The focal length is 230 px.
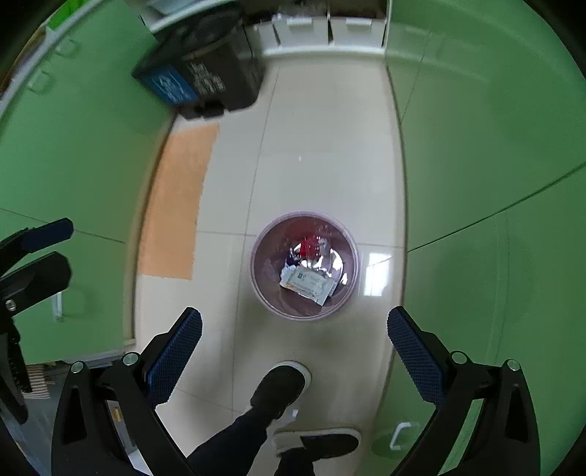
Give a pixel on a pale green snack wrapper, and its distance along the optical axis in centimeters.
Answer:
(306, 283), 55.4 centimeters

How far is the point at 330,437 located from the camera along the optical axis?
1.659ft

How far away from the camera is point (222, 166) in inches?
28.24

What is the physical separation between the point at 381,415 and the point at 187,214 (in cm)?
90.9

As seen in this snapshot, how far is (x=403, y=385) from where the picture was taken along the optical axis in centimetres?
38.6

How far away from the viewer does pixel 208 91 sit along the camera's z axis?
0.63m

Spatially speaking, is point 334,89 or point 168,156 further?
point 168,156

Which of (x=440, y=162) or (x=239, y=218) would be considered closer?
(x=440, y=162)

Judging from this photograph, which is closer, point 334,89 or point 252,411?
point 252,411

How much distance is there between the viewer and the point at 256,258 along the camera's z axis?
1.470 ft

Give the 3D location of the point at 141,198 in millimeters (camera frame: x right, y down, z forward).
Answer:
(-607, -200, 727)

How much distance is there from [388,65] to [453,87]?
66.2 centimetres

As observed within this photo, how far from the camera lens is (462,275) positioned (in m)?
0.24

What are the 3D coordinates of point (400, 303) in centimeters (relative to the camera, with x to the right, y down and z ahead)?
(29.0, 15.1, 55.9)

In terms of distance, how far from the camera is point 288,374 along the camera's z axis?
550 mm

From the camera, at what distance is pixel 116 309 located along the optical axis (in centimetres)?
62.2

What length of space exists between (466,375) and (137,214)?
3.166 feet

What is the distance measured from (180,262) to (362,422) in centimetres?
79.8
